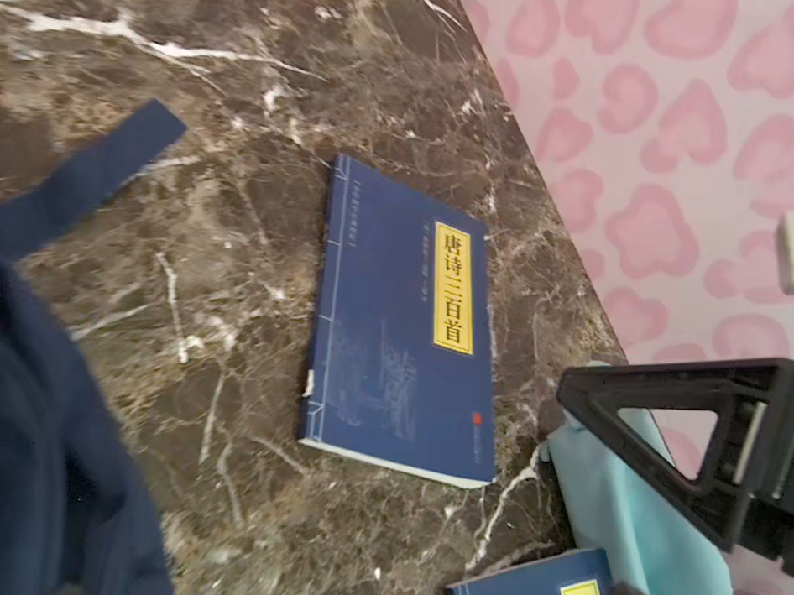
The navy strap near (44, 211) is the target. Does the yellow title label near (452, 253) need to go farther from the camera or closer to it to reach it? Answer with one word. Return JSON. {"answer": "closer"}
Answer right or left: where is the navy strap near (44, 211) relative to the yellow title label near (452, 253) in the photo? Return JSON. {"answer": "left"}
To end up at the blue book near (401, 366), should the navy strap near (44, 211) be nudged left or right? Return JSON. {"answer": "right"}
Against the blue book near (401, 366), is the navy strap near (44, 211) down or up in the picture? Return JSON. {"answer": "up"}
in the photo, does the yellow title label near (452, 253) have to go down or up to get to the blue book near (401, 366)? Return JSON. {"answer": "down"}
